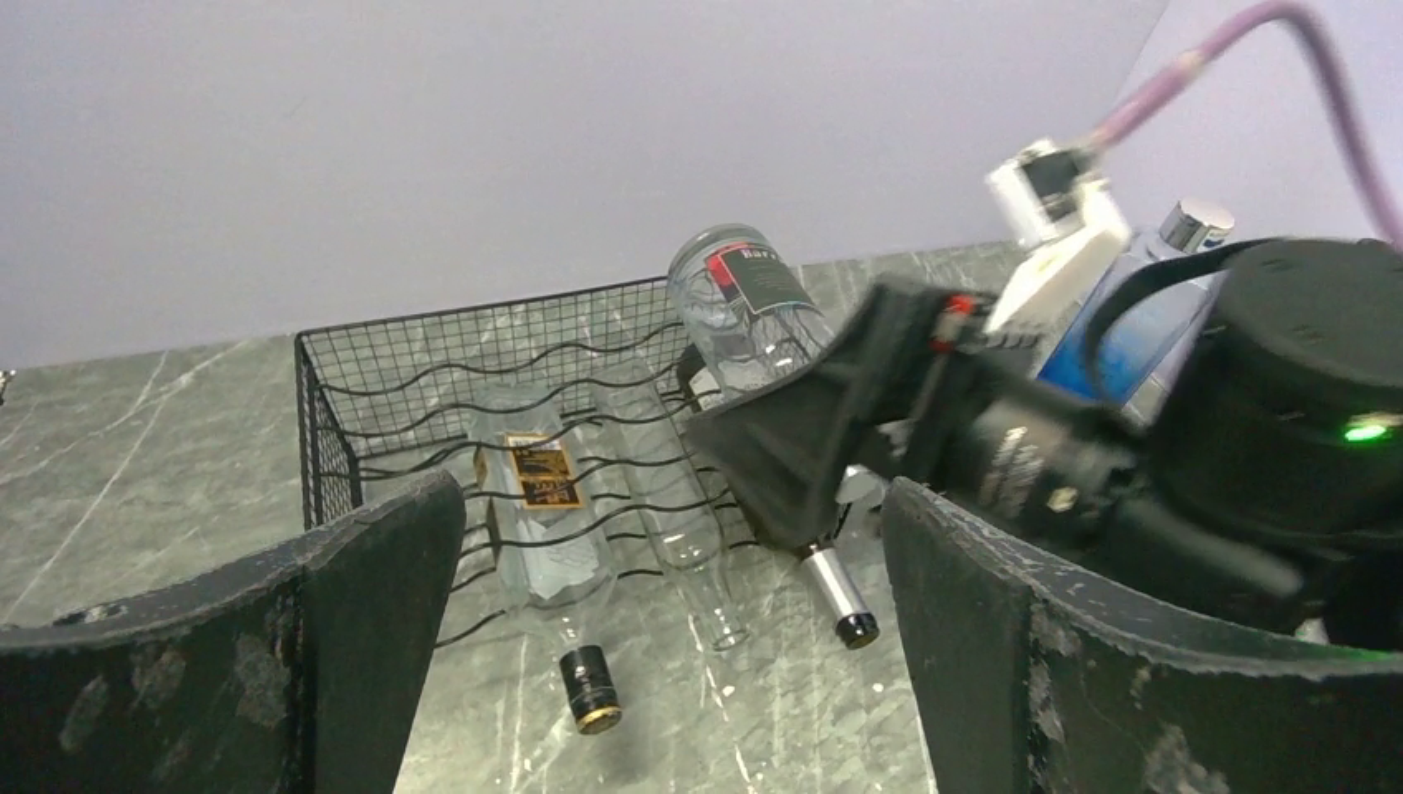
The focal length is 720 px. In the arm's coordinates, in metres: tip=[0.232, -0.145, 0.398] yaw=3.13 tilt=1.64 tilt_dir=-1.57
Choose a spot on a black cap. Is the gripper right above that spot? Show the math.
Black cap: at (856, 631)
Where the gripper would land: below the picture
Gap right in the picture: about 0.160 m
Gap up in the picture: about 0.136 m
Picture right, in the arm's axes = (cos(yaw), sin(yaw)) = (cos(3.13), sin(3.13)) = (-1.000, 0.012)
Picture up, in the arm's axes = (-sin(yaw), cos(yaw)) = (-0.012, -1.000)
Move = gap right * picture right + gap up * picture up = 0.160 * (-1.000, 0.012) + 0.136 * (-0.012, -1.000) = (-0.162, -0.134) m
Goal = tip + move = (0.232, -0.145) + (-0.162, -0.134) = (0.070, -0.279) m
Length of the move = sqrt((-0.162)^2 + (-0.134)^2) = 0.210 m
Lined up (within 0.02 m)? 0.210 >= 0.02, so no
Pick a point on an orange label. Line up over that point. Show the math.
Orange label: at (538, 497)
Where the gripper would land: below the picture
Gap right in the picture: about -0.068 m
Gap up in the picture: about 0.208 m
Picture right, in the arm's axes = (cos(yaw), sin(yaw)) = (cos(3.13), sin(3.13)) = (-1.000, 0.012)
Picture up, in the arm's axes = (-sin(yaw), cos(yaw)) = (-0.012, -1.000)
Move = gap right * picture right + gap up * picture up = -0.068 * (-1.000, 0.012) + 0.208 * (-0.012, -1.000) = (0.066, -0.209) m
Goal = tip + move = (0.232, -0.145) + (0.066, -0.209) = (0.298, -0.354) m
Length of the move = sqrt(0.066^2 + (-0.209)^2) = 0.219 m
Lined up before moving (within 0.02 m)? 0.219 >= 0.02, so no
